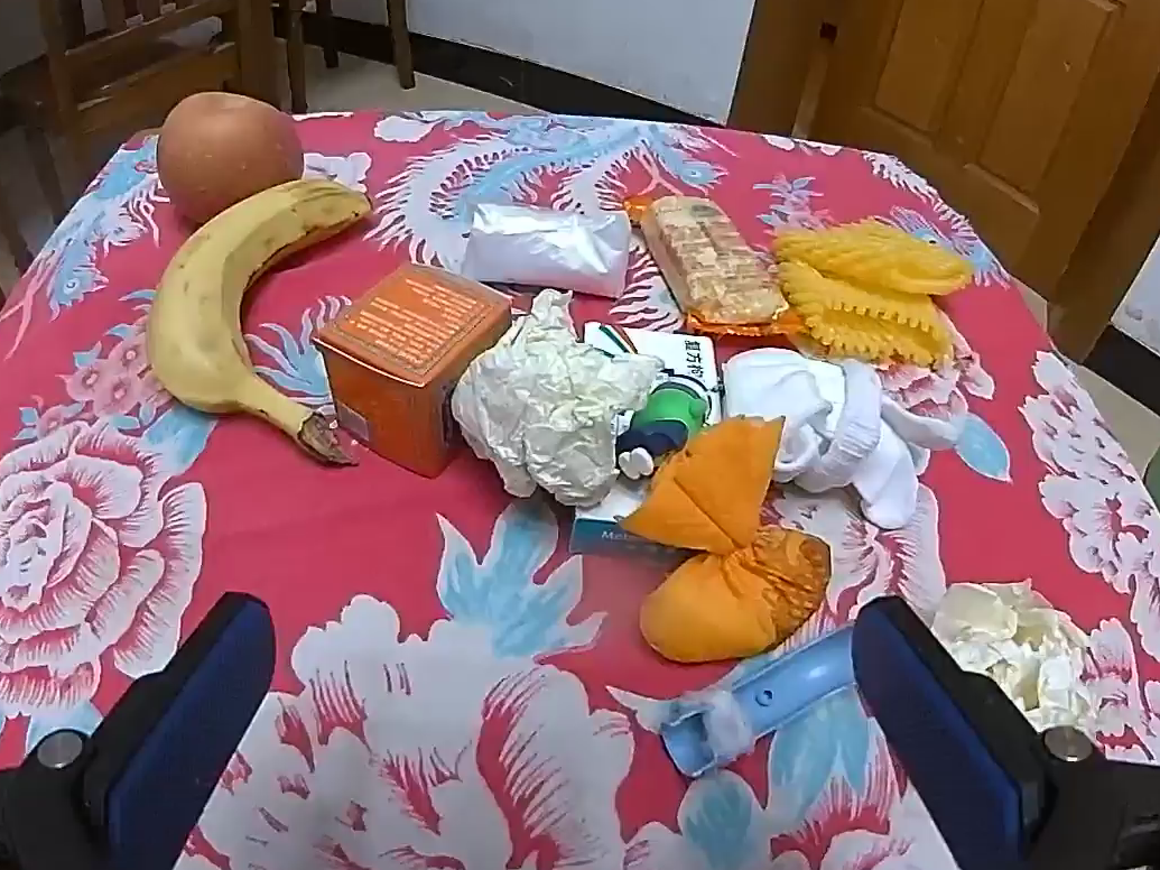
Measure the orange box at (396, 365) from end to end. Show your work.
Real size ~ 6.3 cm
Endpoints: (363, 441), (438, 270)
Size in pixels = sqrt((438 - 363)**2 + (441 - 270)**2) = 187 px
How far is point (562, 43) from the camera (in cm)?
157.5
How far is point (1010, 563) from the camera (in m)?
0.222
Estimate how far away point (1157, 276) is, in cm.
102.6
